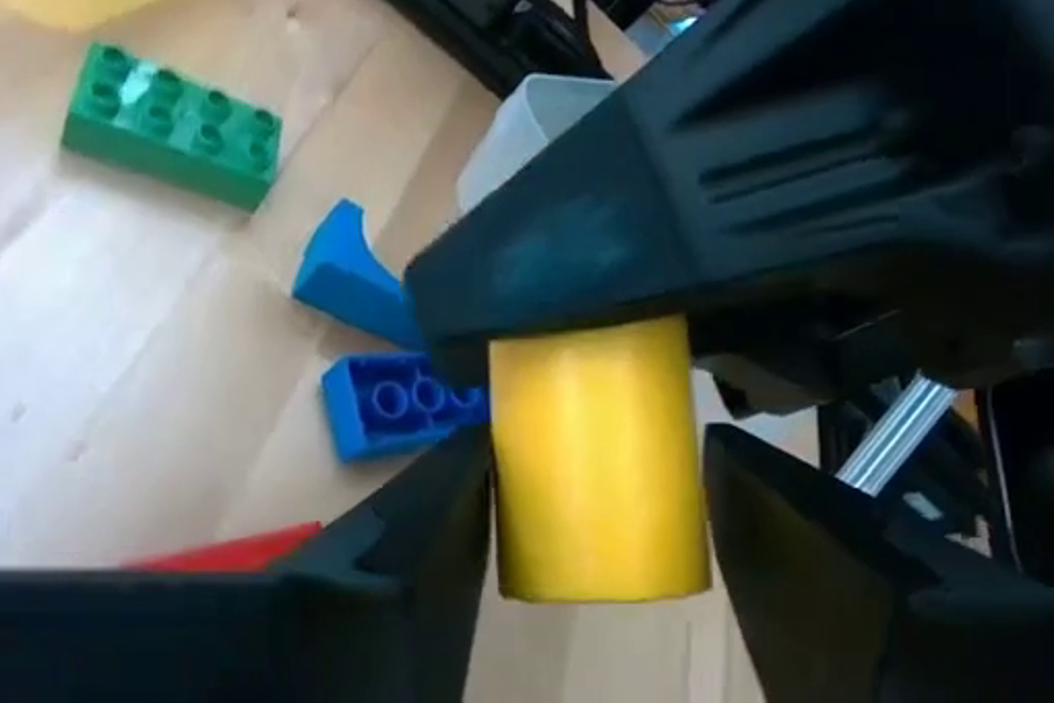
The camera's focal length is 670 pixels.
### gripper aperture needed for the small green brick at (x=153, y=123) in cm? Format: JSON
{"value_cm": 3.5}

